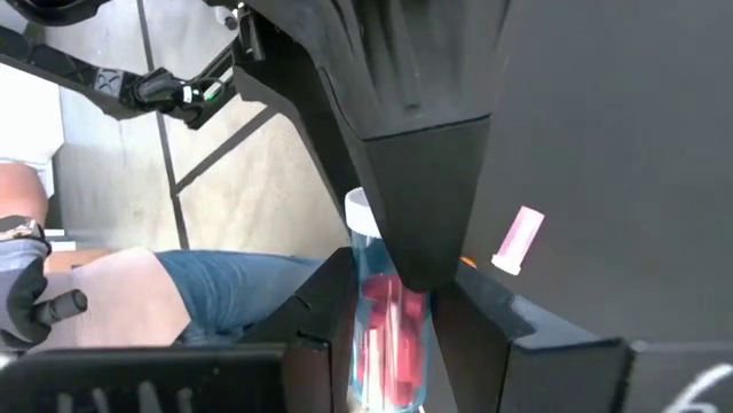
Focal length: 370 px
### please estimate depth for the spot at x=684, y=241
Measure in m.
0.300 m

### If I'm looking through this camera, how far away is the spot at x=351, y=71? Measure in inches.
2.5 in

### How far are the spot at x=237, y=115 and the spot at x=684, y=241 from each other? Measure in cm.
199.9 cm

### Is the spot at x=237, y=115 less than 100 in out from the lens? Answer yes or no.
yes

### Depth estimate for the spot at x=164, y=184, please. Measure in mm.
2433 mm

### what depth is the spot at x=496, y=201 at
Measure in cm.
38.8 cm

